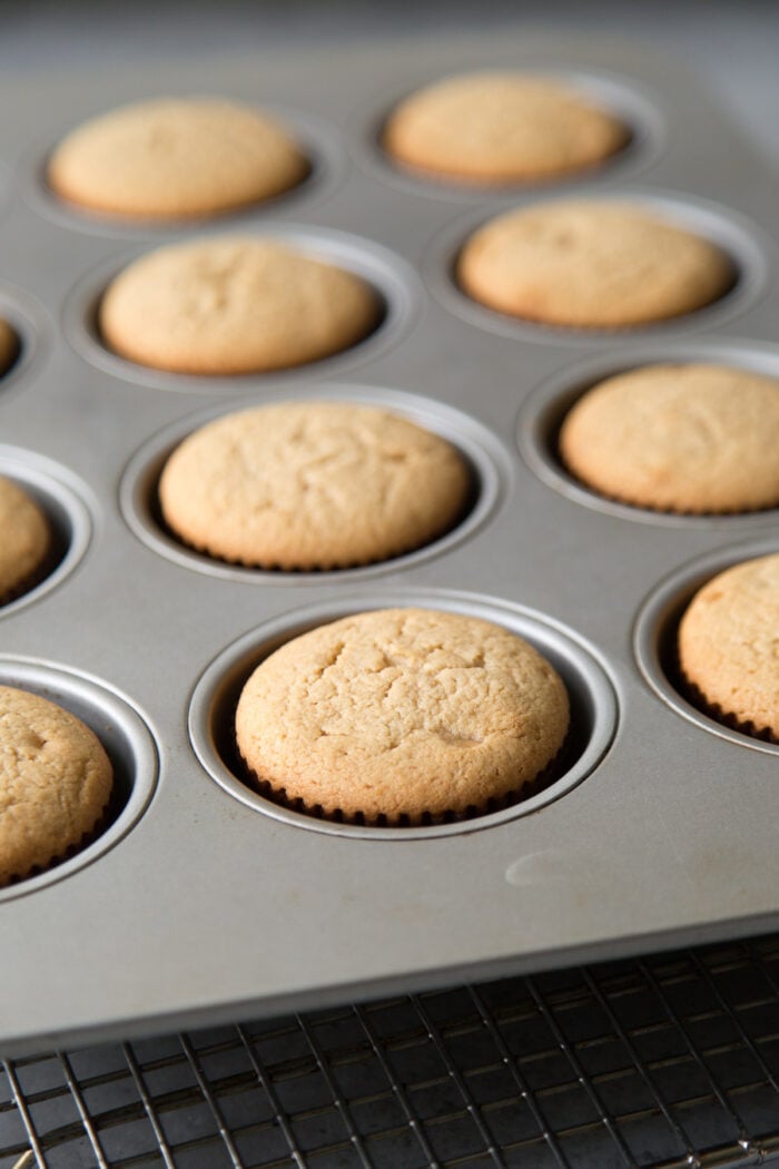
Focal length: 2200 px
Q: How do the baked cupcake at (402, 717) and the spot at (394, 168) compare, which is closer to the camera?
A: The baked cupcake at (402, 717)
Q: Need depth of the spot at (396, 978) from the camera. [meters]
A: 0.363 m
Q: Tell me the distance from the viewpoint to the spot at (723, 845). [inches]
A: 15.0 in
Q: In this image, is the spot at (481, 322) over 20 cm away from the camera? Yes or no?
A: Yes
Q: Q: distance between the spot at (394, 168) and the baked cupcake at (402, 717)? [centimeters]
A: 23.9 cm
